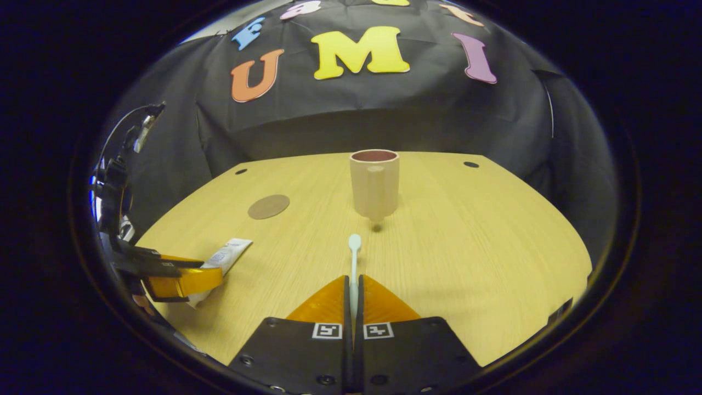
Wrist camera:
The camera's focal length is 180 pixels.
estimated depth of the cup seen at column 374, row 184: 21.9 cm.
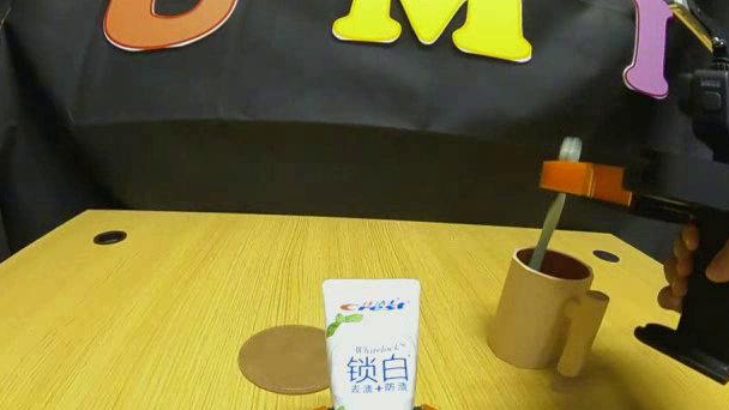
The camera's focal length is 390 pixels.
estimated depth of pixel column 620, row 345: 30.5 cm.
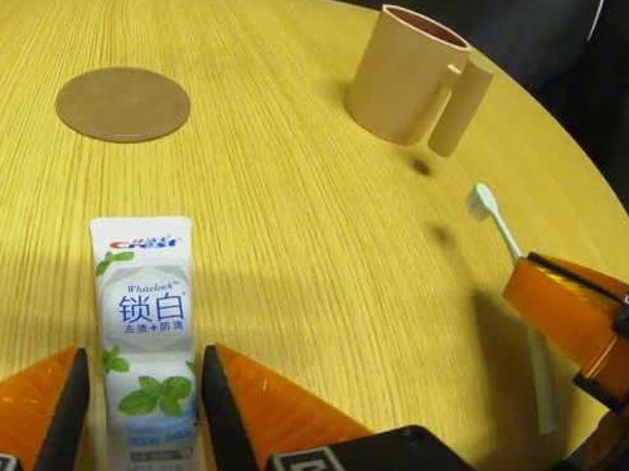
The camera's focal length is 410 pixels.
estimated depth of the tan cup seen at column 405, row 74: 25.3 cm.
